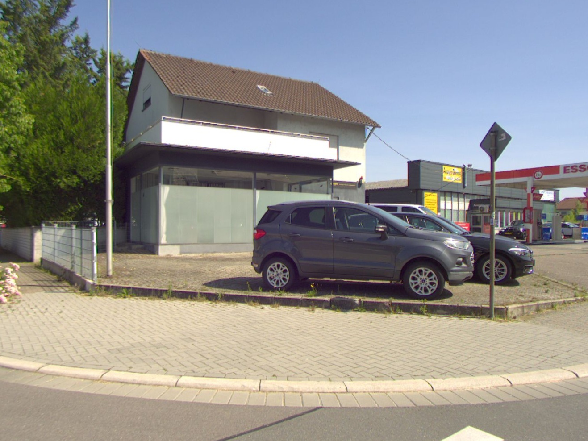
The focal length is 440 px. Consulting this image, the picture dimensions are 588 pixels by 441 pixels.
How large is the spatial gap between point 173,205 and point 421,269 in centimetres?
984

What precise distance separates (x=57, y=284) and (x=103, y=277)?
1683 mm

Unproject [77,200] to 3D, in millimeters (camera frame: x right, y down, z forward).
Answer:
(-8860, -779, 17458)

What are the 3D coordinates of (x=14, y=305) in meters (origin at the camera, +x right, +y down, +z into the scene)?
(-5.08, 1.50, 7.63)

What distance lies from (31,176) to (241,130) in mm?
8255

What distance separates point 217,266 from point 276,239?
3.90 metres

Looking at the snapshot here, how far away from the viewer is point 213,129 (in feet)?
53.2

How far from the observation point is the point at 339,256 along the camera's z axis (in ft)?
25.7

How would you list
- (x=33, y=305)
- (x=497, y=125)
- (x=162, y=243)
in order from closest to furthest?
(x=497, y=125) < (x=33, y=305) < (x=162, y=243)

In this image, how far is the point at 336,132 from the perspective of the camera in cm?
2437

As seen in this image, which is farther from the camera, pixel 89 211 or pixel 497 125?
pixel 89 211

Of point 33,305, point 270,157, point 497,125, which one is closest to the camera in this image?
point 497,125

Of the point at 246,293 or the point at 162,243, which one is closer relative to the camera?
the point at 246,293

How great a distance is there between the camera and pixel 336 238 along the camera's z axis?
7.87 m

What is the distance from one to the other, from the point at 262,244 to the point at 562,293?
562 centimetres

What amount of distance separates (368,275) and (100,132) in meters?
14.4

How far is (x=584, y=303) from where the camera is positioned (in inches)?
318

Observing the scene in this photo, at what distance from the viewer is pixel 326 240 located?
26.0 feet

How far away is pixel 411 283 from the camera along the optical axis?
296 inches

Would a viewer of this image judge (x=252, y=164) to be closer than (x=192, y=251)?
No

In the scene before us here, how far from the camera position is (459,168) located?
129 ft

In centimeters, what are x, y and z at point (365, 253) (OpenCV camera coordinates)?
(121, 54, 772)

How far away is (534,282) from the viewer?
31.8 ft
